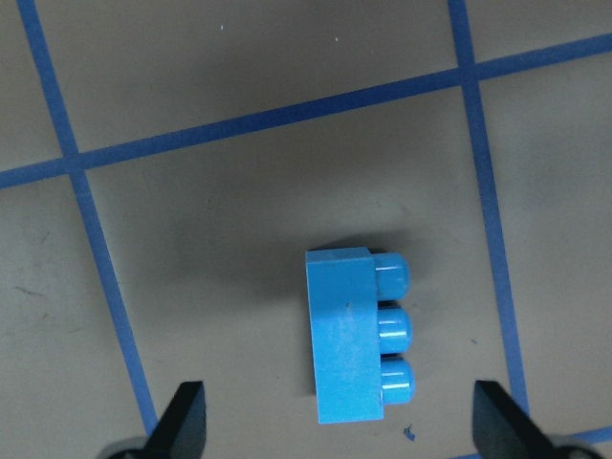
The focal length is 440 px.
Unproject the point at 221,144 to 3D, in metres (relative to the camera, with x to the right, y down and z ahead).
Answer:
(-0.050, -0.050, 0.255)

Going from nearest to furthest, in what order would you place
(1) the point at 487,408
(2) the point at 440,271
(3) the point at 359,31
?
(1) the point at 487,408
(3) the point at 359,31
(2) the point at 440,271

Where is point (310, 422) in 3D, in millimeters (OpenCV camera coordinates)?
(1, 123, 285)

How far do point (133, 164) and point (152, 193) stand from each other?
1.9cm

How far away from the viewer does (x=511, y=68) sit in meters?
0.247

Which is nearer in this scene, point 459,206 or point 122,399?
point 459,206

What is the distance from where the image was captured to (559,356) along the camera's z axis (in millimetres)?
276

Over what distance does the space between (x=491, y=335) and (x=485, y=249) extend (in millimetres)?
55

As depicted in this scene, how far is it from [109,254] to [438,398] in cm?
22.2

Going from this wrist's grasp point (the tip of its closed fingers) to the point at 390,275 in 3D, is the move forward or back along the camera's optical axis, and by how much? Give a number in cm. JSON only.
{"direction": "forward", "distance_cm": 8.3}

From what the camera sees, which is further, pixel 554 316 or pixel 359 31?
pixel 554 316

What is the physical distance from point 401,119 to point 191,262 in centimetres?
14.9

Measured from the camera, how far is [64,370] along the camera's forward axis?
0.914ft

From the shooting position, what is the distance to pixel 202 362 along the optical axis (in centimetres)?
27.8

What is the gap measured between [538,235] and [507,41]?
11.2cm

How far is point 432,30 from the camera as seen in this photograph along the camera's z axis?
244 millimetres

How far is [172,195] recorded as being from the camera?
10.23 inches

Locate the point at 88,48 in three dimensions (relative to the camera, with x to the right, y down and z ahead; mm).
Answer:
(-123, -102, 247)

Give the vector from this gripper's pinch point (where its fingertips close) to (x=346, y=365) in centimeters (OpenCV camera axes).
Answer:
(0.9, 1.6, 8.4)

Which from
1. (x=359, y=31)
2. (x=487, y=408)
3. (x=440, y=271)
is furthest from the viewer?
(x=440, y=271)

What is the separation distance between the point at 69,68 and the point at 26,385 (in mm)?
198

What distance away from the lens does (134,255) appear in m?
0.266

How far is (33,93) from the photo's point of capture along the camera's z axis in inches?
9.87

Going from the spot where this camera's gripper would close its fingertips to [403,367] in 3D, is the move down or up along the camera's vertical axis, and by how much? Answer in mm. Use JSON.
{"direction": "down", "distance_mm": 22}

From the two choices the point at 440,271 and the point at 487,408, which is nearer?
the point at 487,408

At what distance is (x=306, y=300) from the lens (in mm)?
271

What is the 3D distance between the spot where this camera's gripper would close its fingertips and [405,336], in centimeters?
10.1
